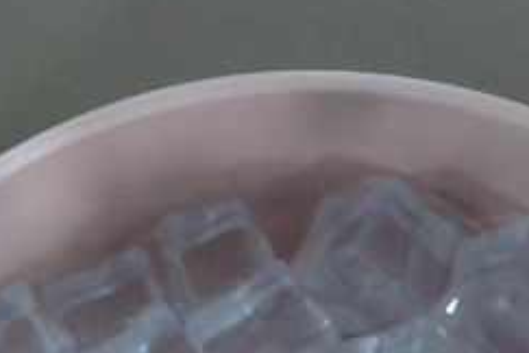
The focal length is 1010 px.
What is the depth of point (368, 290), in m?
0.195
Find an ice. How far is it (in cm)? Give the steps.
Location: (375, 251)
Opposite edges: (320, 207), (432, 307)
Span in the image = sqrt((432 - 320)^2 + (307 - 207)^2) = 150 px
Physical span: about 2.9 cm
Depth = focal length * physical span / span in the image = 1010 * 2.9 / 150 = 19.5 cm
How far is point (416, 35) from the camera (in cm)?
26.2
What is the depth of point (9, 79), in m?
0.274
